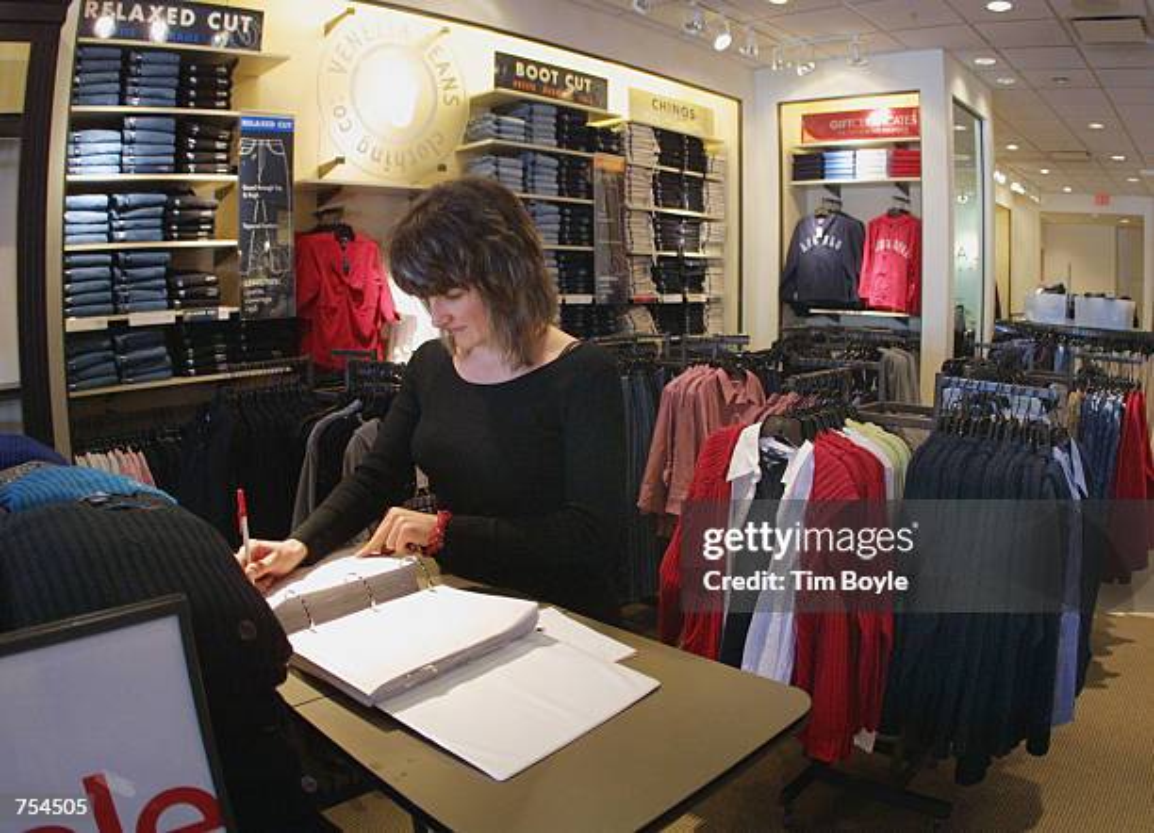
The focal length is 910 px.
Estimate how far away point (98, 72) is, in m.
3.830
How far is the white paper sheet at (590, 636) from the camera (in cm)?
139.6
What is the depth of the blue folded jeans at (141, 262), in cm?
394.9
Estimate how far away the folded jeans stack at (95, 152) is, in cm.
385.0
